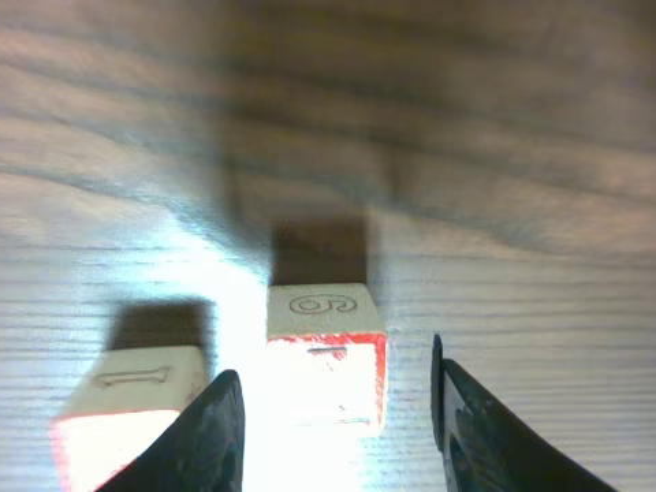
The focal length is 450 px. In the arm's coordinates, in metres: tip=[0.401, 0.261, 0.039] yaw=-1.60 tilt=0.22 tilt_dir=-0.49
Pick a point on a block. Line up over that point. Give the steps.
Block: at (325, 357)
Where the gripper would land: (323, 381)
Offset right in the picture ≈ 0.000 m
Offset up in the picture ≈ 0.006 m
Picture right, in the arm's axes = (cos(yaw), sin(yaw)) = (cos(-1.60), sin(-1.60)) = (-0.029, -1.000)
Picture up, in the arm's axes = (-sin(yaw), cos(yaw)) = (1.000, -0.029)
Move = offset right × picture right + offset up × picture up = 0.000 × (-0.029, -1.000) + 0.006 × (1.000, -0.029) = (0.006, 0.000) m
Goal = tip + move = (0.401, 0.261) + (0.006, 0.000) = (0.407, 0.261) m
Distance to move = √(0.006² + 0.000²) = 0.006 m
Lined up before the move (within 0.02 m)? 0.006 < 0.02, so yes
